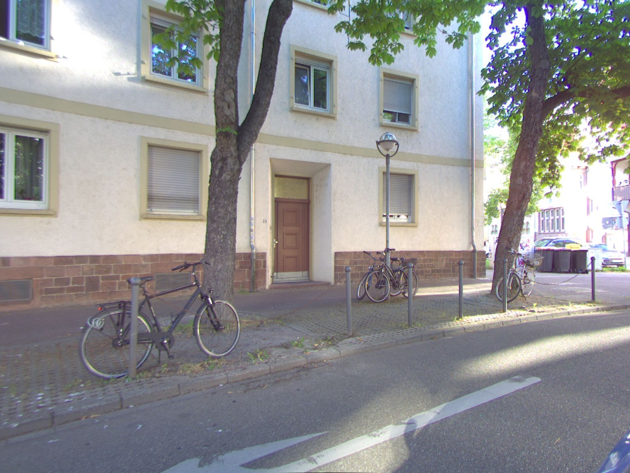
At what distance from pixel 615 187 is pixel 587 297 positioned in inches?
1354

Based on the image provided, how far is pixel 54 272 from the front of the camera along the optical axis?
7909 mm

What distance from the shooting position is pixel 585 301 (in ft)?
28.4

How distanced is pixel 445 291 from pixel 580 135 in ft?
22.1

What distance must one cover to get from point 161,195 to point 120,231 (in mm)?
1184

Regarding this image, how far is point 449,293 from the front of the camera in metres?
9.82

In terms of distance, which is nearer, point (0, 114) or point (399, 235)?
point (0, 114)

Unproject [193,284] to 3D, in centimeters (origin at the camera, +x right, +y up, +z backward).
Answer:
(-141, -54, -463)

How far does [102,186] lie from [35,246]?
1.65 metres

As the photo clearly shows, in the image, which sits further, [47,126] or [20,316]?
[47,126]

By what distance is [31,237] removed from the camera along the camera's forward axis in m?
7.76

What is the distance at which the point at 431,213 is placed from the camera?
41.9 ft

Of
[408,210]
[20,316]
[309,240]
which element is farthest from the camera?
[408,210]

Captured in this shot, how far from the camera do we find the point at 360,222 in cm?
1178

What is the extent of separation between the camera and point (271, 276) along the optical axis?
10.7 m

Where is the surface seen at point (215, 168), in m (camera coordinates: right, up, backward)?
(-1.55, 1.01, -6.16)

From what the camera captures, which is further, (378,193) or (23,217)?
(378,193)

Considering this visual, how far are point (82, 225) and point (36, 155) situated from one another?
168 cm

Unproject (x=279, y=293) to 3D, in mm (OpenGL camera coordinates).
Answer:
(-853, -1346, -9639)

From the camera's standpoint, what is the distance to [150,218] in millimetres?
8962

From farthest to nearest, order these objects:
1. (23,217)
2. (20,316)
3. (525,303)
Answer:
(525,303) → (23,217) → (20,316)

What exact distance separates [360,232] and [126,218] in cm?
630

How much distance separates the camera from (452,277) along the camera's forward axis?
1293 centimetres
